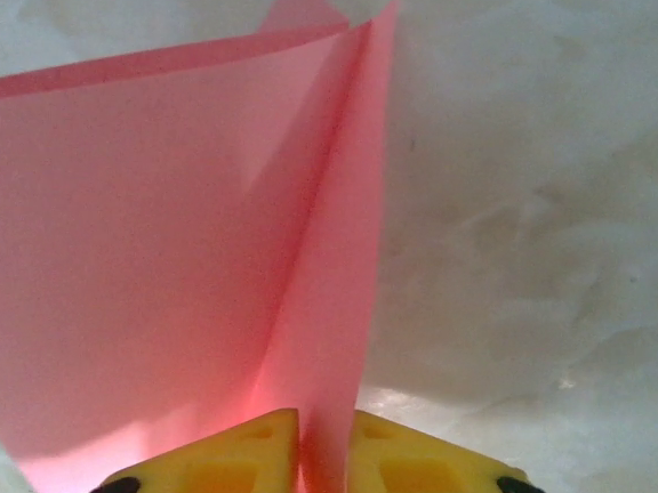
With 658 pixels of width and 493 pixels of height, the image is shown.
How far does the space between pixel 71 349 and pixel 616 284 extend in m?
0.127

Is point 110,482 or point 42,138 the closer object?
point 110,482

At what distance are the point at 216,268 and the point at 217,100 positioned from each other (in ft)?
0.125

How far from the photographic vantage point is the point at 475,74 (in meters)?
0.085

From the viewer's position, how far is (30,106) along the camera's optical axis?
100 mm

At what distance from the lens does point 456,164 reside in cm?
8.9

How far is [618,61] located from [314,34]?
0.054 m

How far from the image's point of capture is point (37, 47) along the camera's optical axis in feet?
0.344

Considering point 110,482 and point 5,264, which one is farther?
point 5,264

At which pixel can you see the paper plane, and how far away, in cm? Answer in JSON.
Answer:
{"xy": [179, 245], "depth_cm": 10.5}

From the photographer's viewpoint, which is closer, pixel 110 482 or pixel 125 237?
pixel 110 482

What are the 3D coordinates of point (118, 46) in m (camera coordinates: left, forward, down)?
(0.047, 0.100, -0.045)

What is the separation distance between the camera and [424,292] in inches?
3.80

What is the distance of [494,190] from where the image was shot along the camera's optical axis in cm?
8.8

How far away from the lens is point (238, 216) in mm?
101

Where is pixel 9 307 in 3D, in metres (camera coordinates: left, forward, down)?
(0.080, 0.109, 0.015)

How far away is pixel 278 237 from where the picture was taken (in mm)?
102

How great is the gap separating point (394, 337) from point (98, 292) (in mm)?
73
